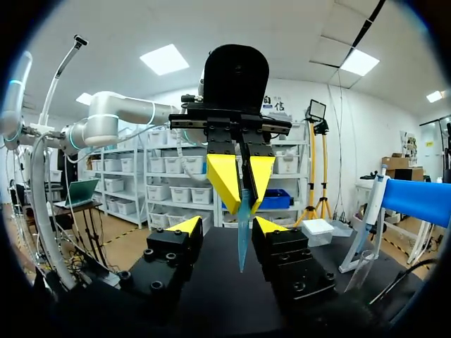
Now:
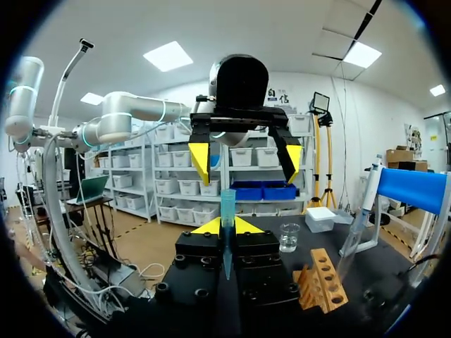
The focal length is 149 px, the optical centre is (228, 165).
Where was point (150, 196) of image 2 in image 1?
[141, 202]
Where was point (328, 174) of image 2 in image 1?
[323, 183]
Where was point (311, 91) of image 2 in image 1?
[307, 98]
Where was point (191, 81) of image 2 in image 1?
[187, 85]
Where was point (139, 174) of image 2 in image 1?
[130, 178]
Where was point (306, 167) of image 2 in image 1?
[301, 176]
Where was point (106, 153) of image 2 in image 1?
[98, 156]
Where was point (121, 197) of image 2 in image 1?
[112, 201]
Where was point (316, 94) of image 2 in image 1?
[312, 101]
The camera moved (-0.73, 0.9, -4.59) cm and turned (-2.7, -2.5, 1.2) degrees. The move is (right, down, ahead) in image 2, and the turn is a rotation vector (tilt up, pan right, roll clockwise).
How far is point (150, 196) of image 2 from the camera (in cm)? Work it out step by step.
Same point in image 1: (141, 202)
Lens distortion: too large to triangulate
Depth by eye ≈ 254.0 cm
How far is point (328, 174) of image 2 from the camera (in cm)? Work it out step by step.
Same point in image 1: (323, 183)
Lens distortion: too large to triangulate
Depth by eye ≈ 168.9 cm
